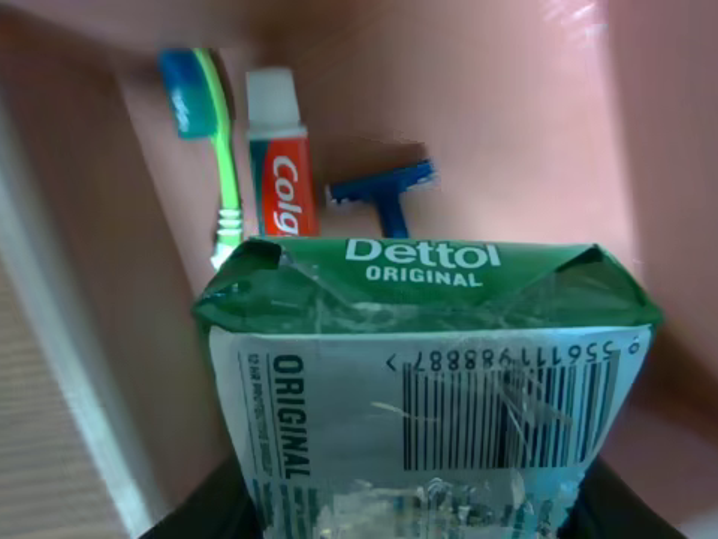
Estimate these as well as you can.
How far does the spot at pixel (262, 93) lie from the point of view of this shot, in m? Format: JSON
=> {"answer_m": 0.166}
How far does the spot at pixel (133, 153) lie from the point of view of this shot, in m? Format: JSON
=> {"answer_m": 0.179}
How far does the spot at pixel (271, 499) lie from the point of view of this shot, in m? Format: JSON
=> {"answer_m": 0.062}
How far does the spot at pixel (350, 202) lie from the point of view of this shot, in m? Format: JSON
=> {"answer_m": 0.193}
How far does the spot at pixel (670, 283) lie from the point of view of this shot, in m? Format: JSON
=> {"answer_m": 0.189}
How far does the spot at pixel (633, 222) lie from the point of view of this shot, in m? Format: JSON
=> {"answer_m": 0.203}
